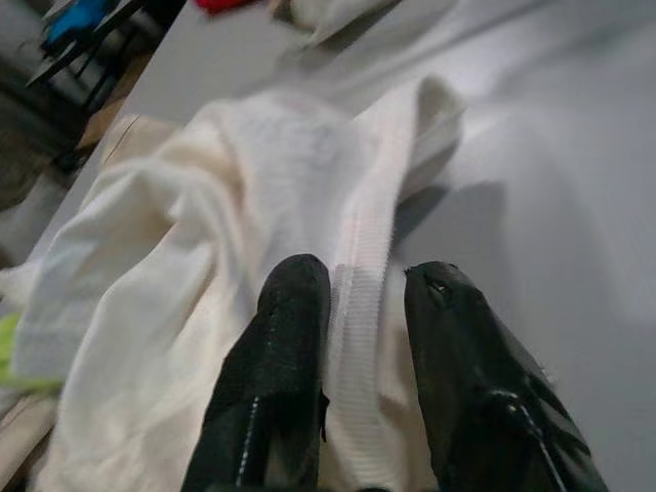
Input: I want to know how far the surface at column 377, row 253 is from the camera. I need it in inches. Digits only.
Output: 4.4
Input: Do you think the surface at column 93, row 363 or the surface at column 290, row 264 is closer to the camera?
Output: surface at column 290, row 264
Input: What's the camera depth reading for the surface at column 481, row 264, in inches? Digits only.
Output: 6.3
